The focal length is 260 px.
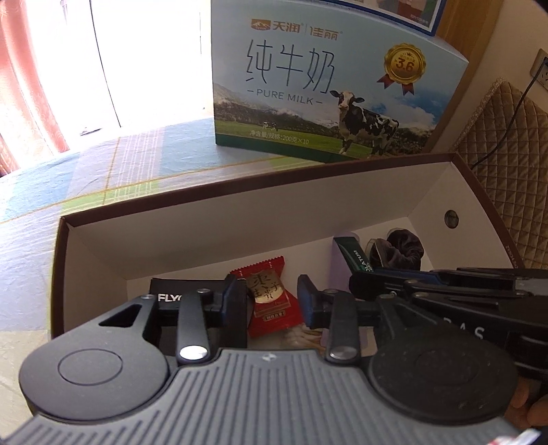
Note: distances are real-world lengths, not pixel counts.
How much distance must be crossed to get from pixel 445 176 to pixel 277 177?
0.613 feet

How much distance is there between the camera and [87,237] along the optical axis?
0.478 feet

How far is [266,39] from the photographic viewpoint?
20.6 cm

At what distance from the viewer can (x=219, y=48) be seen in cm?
21.9

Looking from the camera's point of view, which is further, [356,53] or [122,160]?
[122,160]

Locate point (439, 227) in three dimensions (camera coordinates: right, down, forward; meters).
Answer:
(0.192, 0.011, 0.240)

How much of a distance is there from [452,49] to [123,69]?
142.6 cm

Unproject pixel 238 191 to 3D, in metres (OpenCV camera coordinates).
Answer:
(-0.019, -0.017, 0.160)

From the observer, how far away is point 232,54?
0.223 m

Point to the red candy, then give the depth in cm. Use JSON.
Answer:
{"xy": [270, 301], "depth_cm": 19.8}

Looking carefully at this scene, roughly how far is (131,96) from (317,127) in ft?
4.458

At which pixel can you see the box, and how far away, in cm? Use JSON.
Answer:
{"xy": [212, 219], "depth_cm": 17.6}

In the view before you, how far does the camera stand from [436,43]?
6.72 inches

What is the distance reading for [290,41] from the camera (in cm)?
20.5

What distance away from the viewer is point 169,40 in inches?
39.53

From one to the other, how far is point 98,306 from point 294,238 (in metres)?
0.184

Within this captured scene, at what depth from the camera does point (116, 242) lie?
16.3cm

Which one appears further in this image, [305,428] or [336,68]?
[336,68]
